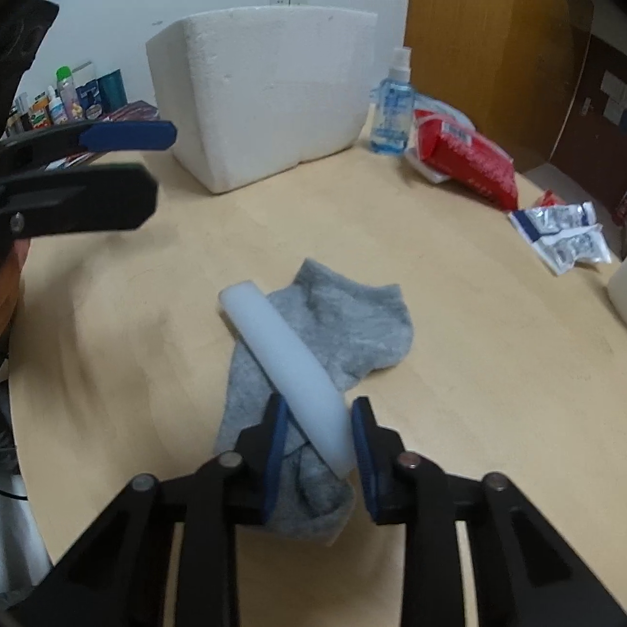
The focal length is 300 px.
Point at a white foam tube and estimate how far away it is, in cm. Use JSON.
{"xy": [297, 375], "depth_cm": 12.3}
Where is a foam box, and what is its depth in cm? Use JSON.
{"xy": [263, 90], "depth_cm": 16.8}
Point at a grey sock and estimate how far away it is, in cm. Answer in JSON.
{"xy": [356, 327], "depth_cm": 14.8}
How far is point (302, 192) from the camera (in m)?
0.23
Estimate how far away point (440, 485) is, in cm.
6.8
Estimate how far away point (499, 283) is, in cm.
18.1
